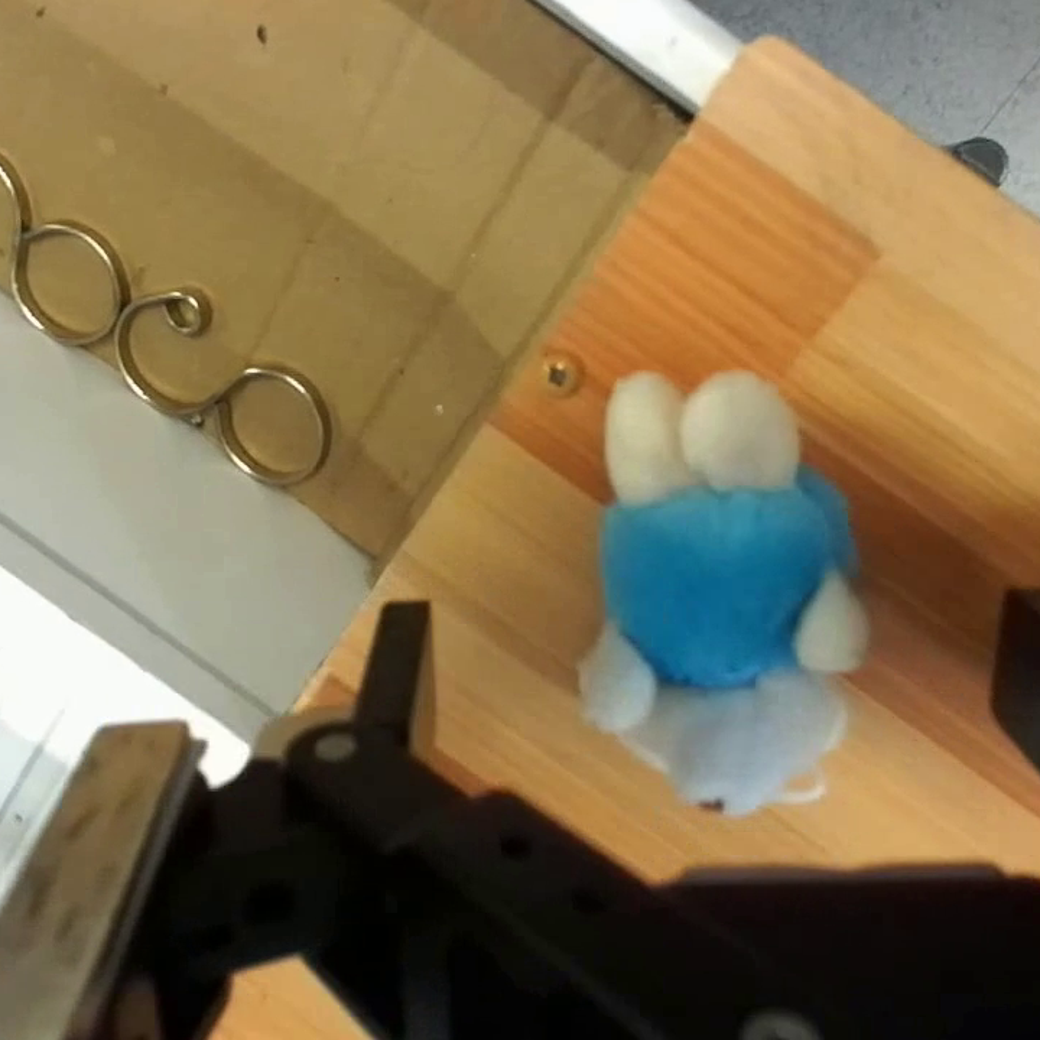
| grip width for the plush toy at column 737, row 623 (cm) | 4 |
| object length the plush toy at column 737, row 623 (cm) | 7 |
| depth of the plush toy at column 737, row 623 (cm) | 17 |
